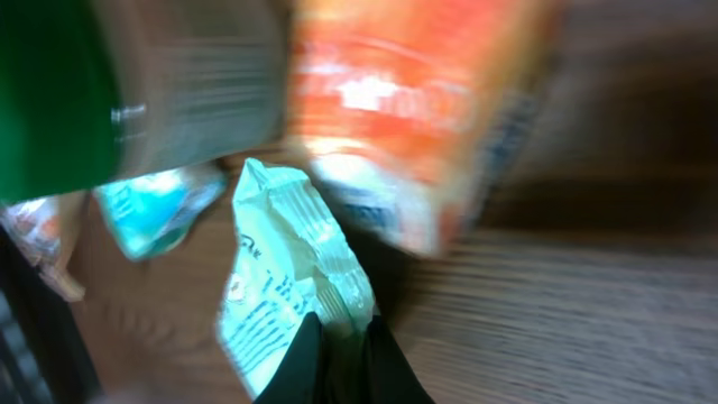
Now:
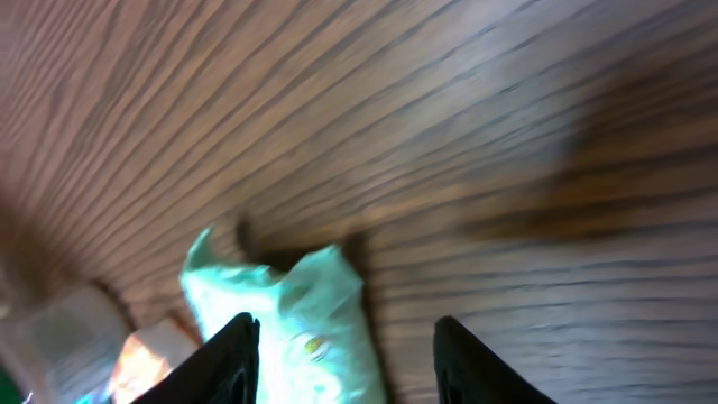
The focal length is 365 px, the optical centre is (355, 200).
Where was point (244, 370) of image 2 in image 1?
on the gripper
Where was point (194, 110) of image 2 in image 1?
out of view
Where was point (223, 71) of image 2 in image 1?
out of view
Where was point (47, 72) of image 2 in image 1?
out of view
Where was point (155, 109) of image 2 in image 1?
out of view
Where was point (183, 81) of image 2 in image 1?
out of view
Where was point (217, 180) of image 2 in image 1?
out of view
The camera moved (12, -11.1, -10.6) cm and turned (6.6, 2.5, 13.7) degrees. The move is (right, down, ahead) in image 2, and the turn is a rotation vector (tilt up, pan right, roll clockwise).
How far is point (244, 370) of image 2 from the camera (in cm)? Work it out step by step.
Match in image 1: it moves with the camera, so can't triangulate
Estimated depth ≈ 8.2 cm
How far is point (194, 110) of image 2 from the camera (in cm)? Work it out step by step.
Match in image 1: out of view, so can't triangulate
Estimated depth ≈ 15.3 cm
